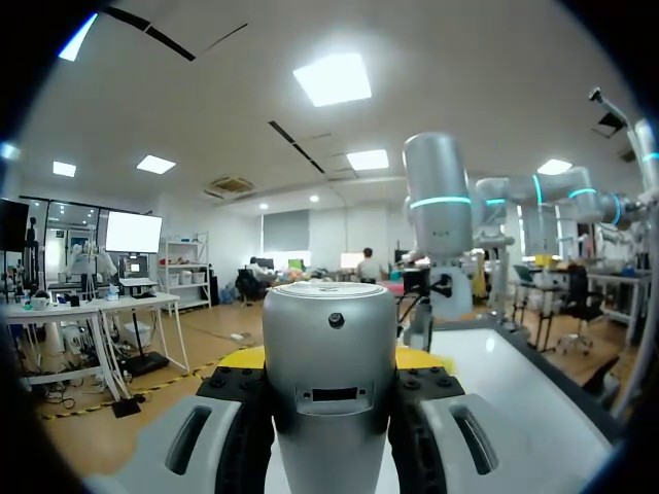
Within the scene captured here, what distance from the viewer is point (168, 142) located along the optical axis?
2.01 m

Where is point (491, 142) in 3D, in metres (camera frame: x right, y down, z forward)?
(2.266, -1.622, 2.227)

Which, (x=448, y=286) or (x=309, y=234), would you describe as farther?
(x=309, y=234)

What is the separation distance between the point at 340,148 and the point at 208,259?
4003 millimetres

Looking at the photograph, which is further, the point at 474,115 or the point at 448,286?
the point at 474,115

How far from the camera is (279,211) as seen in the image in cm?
571.1

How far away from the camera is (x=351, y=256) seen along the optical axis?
5.17 m

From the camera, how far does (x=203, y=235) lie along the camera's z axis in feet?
14.88

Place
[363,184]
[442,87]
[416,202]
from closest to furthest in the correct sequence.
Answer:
[416,202]
[442,87]
[363,184]

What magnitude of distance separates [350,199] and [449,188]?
491.7 cm

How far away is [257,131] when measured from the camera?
7.472ft

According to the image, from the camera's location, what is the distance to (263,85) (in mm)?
1510

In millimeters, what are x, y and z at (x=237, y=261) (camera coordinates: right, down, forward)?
(-2638, 196, 5513)

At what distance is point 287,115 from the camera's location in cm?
205.6

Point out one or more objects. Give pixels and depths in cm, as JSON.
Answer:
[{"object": "probe", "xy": [332, 382], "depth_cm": 6.6}]

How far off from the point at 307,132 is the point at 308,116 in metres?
0.33

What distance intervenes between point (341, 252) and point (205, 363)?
158.48 inches

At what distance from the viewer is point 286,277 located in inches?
94.02
